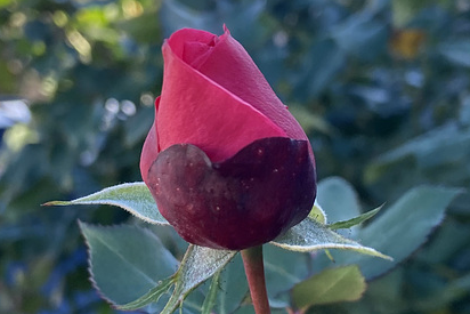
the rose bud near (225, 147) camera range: 13.4 centimeters
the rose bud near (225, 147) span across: 2.9 centimeters
